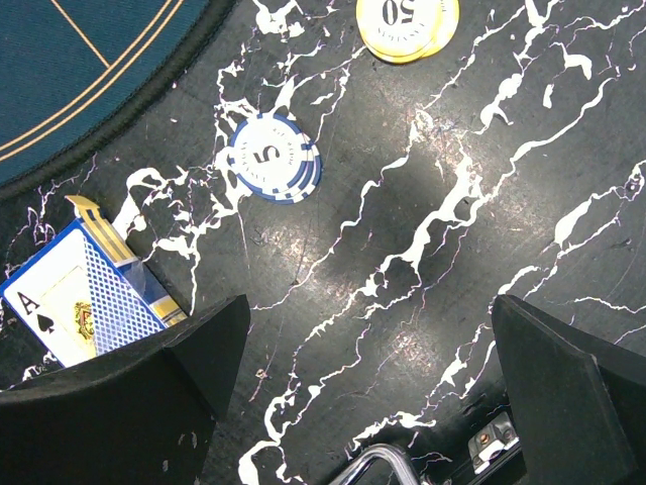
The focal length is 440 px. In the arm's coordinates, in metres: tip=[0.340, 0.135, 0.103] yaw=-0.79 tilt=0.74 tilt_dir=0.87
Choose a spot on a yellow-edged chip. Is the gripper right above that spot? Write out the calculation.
Yellow-edged chip: at (400, 22)
Spot straight below the gripper: (381, 260)
Gap right in the picture ≈ 0.009 m
Gap up in the picture ≈ 0.116 m
Picture right, in the arm's axes = (cos(yaw), sin(yaw)) = (cos(-0.79), sin(-0.79)) = (0.704, -0.710)
Picture up, in the arm's axes = (-sin(yaw), cos(yaw)) = (0.710, 0.704)
Move = gap right × picture right + gap up × picture up = 0.009 × (0.704, -0.710) + 0.116 × (0.710, 0.704) = (0.089, 0.075) m
New position = tip + move = (0.340, 0.135) + (0.089, 0.075) = (0.429, 0.210) m
Distance to move = √(0.089² + 0.075²) = 0.116 m
Lined up (within 0.02 m)? 0.116 ≥ 0.02, so no
